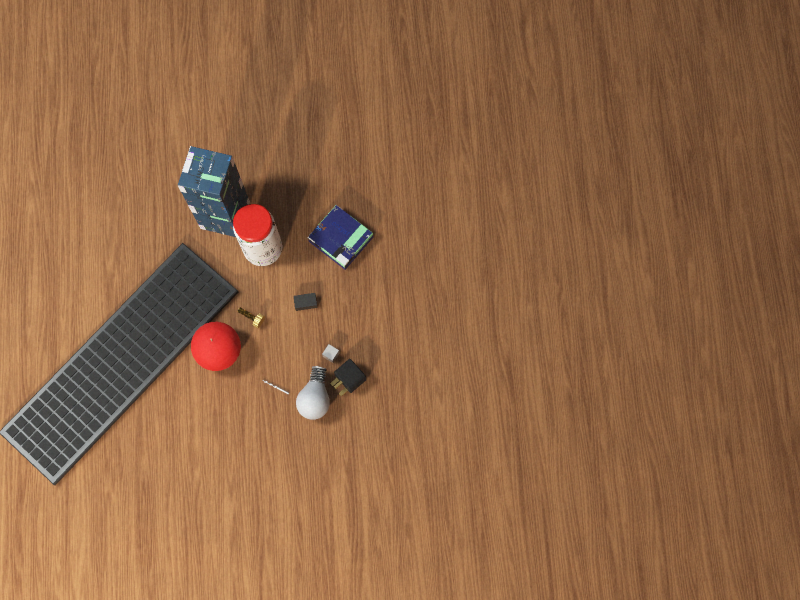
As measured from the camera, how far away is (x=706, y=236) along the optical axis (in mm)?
2103

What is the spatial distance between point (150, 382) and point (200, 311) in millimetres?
143

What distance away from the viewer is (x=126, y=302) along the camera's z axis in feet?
6.814

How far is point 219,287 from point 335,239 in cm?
21.1

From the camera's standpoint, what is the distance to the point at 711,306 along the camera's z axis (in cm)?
206.9

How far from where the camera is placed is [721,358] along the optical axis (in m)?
2.044

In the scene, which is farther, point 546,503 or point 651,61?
point 651,61

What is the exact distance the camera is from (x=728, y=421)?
2.015m

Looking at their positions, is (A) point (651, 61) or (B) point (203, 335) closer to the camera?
(B) point (203, 335)

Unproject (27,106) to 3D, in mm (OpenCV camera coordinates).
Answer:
(-661, -343, 2196)

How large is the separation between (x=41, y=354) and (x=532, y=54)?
998 millimetres

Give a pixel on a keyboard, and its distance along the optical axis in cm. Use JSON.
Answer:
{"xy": [117, 364], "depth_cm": 204.5}

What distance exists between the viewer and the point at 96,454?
6.631 ft

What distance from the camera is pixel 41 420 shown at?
79.57 inches

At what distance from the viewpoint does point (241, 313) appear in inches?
81.46

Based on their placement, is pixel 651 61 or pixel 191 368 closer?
pixel 191 368

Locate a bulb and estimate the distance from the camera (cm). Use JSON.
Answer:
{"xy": [314, 396], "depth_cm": 198.6}

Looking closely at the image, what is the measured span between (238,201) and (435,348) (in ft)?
1.340

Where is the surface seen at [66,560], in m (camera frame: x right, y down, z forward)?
(-0.533, 0.416, 1.975)
